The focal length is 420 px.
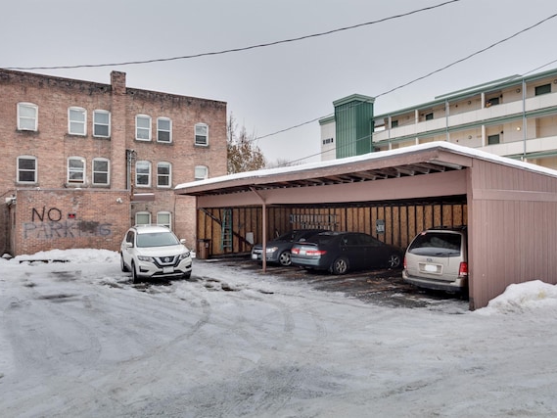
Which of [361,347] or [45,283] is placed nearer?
[361,347]

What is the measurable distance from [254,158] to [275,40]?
74.5 feet

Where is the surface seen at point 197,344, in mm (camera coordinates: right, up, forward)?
(-1205, -2004, 6270)

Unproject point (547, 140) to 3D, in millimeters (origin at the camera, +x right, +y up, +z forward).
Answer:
(16995, 4326, 27137)

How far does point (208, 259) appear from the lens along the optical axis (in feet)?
59.1

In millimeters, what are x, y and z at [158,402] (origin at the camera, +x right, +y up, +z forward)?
(-1209, -1947, 4239)

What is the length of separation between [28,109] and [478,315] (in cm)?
2345

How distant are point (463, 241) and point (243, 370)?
19.6 feet

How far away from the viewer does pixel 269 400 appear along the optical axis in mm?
4296

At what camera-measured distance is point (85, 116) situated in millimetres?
23821

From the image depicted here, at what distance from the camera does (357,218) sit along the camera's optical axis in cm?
1903

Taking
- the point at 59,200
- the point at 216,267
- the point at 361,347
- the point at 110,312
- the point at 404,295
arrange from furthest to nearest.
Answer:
the point at 59,200
the point at 216,267
the point at 404,295
the point at 110,312
the point at 361,347

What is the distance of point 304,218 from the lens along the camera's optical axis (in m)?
20.5

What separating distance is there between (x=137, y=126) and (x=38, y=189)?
311 inches

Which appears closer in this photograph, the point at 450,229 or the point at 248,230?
the point at 450,229

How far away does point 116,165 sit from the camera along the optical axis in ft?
79.7

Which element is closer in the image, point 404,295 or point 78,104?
point 404,295

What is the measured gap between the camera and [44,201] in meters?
19.2

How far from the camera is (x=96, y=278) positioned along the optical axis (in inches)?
512

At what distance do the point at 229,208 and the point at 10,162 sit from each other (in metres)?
12.2

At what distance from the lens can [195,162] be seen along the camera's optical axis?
27.5 meters

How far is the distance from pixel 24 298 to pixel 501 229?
10749 mm

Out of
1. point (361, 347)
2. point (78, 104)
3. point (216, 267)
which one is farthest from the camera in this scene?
point (78, 104)
